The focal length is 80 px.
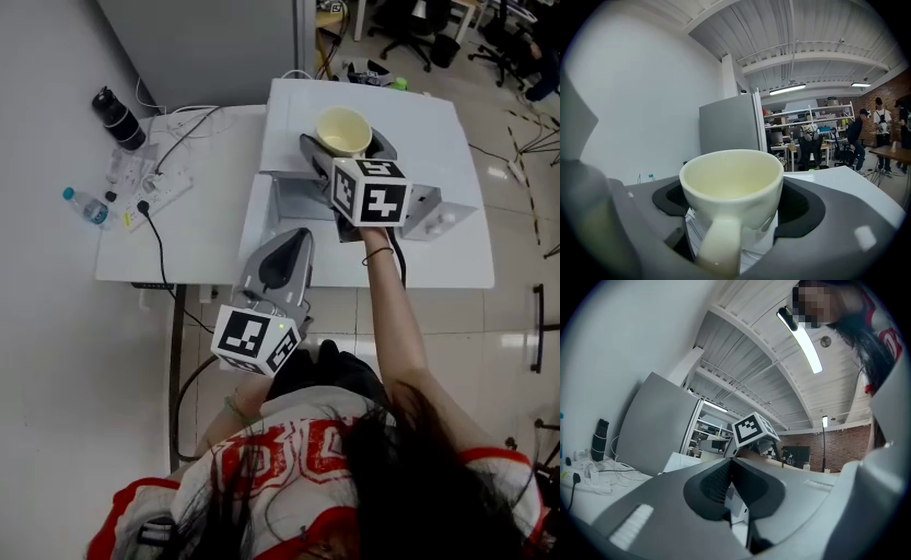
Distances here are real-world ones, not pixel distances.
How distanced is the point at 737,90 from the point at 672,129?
116.8 centimetres

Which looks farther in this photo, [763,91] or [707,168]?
[763,91]

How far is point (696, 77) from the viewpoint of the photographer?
826mm

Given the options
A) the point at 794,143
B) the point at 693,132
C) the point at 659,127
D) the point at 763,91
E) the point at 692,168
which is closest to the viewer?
the point at 692,168

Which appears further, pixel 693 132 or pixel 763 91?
pixel 763 91

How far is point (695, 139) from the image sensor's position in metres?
0.777

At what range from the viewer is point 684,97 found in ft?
2.274

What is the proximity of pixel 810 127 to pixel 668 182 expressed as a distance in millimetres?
1943

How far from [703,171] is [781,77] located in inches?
128.61

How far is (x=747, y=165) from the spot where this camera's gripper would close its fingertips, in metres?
0.029

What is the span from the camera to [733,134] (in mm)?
614

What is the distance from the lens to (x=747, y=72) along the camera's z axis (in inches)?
69.12

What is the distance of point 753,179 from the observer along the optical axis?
10.6 cm

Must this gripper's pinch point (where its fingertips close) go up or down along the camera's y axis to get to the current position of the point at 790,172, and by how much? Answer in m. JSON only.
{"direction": "down", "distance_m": 0.073}

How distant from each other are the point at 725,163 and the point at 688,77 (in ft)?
3.481

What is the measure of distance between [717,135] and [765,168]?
23.11 inches

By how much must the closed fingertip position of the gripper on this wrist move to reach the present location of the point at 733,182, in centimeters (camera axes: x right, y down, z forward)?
(0.5, 1.1, 0.5)

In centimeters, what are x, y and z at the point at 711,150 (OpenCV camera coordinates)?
(-19.3, 10.3, 67.7)

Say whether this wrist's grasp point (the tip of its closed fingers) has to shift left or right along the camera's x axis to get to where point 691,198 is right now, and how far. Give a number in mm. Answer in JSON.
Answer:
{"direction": "left", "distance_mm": 28}

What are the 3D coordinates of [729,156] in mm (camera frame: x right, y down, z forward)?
(-7, 24, 112)

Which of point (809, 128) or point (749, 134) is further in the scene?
point (809, 128)

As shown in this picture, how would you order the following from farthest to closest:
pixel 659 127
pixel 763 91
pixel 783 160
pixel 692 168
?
1. pixel 763 91
2. pixel 783 160
3. pixel 659 127
4. pixel 692 168

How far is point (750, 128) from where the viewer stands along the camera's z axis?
57.2cm

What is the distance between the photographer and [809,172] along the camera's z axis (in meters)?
0.212

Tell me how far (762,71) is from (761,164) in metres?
2.769

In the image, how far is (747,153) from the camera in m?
0.109

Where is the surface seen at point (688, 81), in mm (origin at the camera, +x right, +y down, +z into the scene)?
(-502, -621, 735)
